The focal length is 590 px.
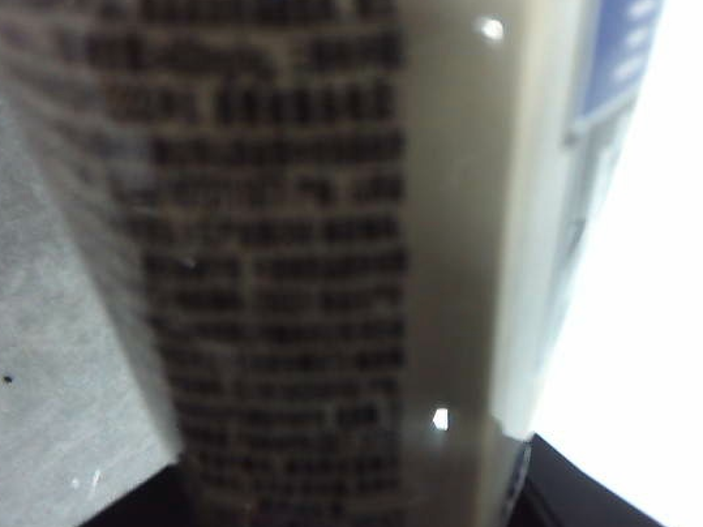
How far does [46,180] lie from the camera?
0.722 ft

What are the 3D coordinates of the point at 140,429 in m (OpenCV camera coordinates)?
(-0.124, 0.098, 0.352)

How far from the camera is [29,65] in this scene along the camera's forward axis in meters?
0.082

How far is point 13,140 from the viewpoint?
0.210 m

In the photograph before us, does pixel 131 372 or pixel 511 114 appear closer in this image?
pixel 511 114

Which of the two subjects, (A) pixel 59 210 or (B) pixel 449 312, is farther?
(A) pixel 59 210

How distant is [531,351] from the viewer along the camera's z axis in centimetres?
26.6

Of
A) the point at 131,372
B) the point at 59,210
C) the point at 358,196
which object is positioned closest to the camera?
the point at 358,196

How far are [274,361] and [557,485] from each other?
0.053m

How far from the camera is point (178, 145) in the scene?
4.4 cm

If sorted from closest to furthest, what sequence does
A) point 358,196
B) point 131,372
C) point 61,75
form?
point 358,196, point 61,75, point 131,372

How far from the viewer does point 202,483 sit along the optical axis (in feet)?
0.222

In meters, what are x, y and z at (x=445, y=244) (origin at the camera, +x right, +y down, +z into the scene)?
(0.007, -0.001, 0.045)

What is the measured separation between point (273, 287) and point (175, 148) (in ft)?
0.041

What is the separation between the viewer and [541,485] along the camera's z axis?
0.081 m

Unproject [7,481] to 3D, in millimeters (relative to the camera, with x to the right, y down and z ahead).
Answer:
(-158, 101, 275)

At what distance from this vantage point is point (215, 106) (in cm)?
4.2

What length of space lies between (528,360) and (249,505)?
0.219 meters

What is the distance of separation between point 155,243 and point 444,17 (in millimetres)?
30

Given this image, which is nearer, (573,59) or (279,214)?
(279,214)

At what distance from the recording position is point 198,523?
0.076 meters
